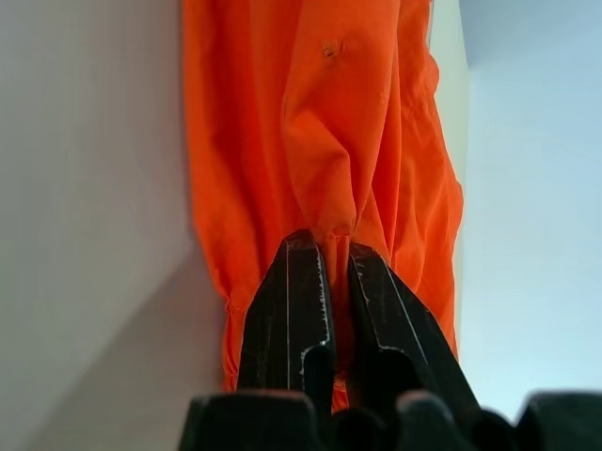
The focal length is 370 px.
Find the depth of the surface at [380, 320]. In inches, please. 2.5 inches or so.
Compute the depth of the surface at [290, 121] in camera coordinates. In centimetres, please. It's about 8.7 centimetres away.
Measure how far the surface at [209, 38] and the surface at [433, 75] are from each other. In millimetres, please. It's about 161 millimetres.
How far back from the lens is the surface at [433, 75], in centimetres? About 22.3 centimetres from the camera.
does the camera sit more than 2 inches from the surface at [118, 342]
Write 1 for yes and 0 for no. 1
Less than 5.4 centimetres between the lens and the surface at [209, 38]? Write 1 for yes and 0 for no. 0
